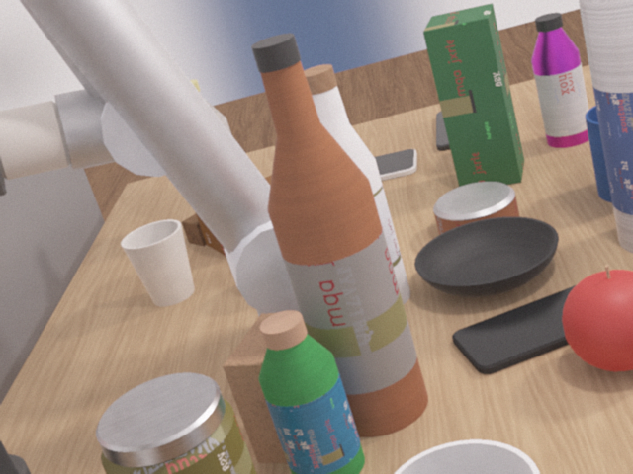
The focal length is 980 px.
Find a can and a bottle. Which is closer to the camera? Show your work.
Can: at (475, 204), depth: about 98.5 cm
Bottle: at (337, 253), depth: about 67.4 cm
Compare the depths: 67.4 < 98.5
Answer: bottle
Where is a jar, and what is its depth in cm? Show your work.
Position in the image: (173, 430)
Edge pixels: (98, 423), (237, 423)
Span in pixels = 237 - 98 = 139 px
Actual span: about 8.5 cm
Depth = focal length * actual span / span in pixels = 980 * 8.5 / 139 = 59.9 cm
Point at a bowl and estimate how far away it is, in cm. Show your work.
Position in the image: (488, 256)
Edge pixels: (418, 271), (557, 243)
Span in pixels = sqrt((557 - 418)^2 + (271 - 243)^2) = 142 px
Actual span: about 12.9 cm
Depth = focal length * actual span / span in pixels = 980 * 12.9 / 142 = 89.0 cm
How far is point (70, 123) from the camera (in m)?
0.743
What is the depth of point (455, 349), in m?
0.817
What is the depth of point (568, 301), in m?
0.723
